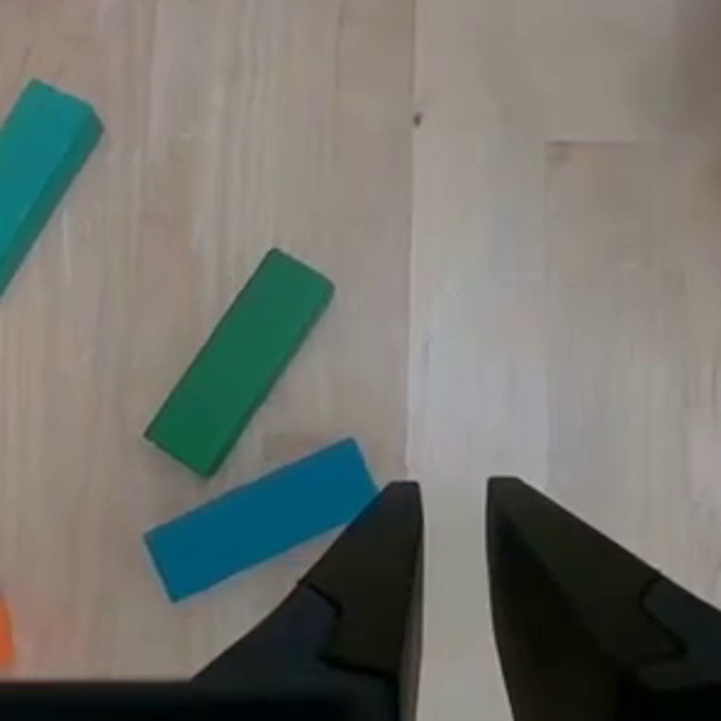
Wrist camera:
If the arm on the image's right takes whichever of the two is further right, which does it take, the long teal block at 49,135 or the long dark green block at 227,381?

The long dark green block

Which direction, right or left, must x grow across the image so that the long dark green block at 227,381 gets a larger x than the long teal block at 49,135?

Right

